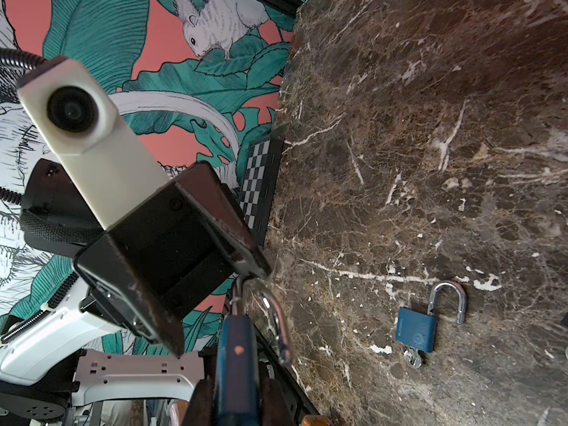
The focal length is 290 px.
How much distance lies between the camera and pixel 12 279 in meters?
0.557

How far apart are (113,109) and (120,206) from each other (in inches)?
1.86

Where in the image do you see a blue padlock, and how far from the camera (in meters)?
(237, 363), 0.084 meters

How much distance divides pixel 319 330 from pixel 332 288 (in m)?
0.067

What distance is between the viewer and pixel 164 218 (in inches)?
6.30

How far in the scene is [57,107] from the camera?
12.0cm

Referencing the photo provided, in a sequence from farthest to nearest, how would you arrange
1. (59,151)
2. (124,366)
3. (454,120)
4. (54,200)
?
(124,366) > (454,120) > (54,200) > (59,151)

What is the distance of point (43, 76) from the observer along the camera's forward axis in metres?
0.113

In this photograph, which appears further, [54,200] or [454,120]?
[454,120]

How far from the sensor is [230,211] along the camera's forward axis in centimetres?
13.1

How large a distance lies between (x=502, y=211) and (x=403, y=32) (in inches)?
10.78

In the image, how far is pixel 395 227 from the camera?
0.389 meters

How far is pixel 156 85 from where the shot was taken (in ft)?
2.177

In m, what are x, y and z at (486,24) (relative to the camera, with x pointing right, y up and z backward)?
(0.201, 0.179, -0.349)

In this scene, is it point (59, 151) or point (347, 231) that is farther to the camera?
point (347, 231)

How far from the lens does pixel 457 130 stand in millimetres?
349

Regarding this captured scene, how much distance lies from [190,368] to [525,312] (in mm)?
420

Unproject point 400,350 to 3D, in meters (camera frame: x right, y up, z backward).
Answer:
(0.128, -0.147, -0.350)
